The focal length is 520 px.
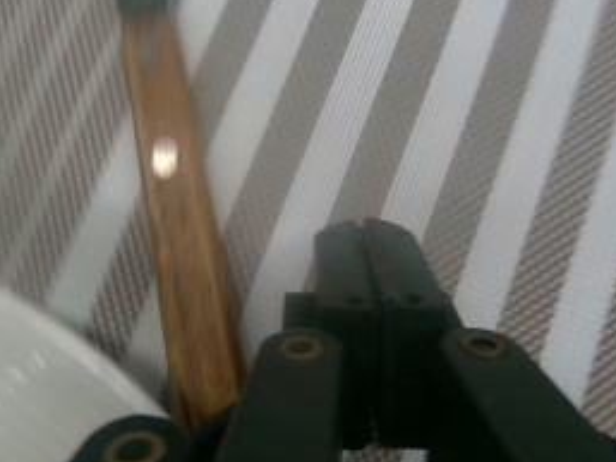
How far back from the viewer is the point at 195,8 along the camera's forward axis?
0.13m

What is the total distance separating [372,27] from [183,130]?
5.3 centimetres

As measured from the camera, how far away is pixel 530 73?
12.5 cm

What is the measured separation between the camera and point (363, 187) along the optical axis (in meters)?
0.12

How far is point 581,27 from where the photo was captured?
12.6 centimetres

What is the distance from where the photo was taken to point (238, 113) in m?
0.13

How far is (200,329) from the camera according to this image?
0.343 feet

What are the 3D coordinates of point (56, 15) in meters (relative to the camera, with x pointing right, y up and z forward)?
(-0.065, 0.056, 0.135)

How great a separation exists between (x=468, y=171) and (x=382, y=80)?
3.0 centimetres

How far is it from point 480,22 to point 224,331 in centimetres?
9.6

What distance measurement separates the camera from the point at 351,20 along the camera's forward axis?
13.0 cm

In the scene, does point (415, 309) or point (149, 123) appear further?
point (149, 123)

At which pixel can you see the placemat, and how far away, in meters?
(552, 128), 0.123 meters

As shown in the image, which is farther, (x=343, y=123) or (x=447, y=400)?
(x=343, y=123)

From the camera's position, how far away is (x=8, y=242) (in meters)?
0.13

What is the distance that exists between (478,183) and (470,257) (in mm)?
18

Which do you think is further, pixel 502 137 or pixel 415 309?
pixel 502 137

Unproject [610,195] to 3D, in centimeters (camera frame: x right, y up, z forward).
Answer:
(7.0, 0.8, 12.0)
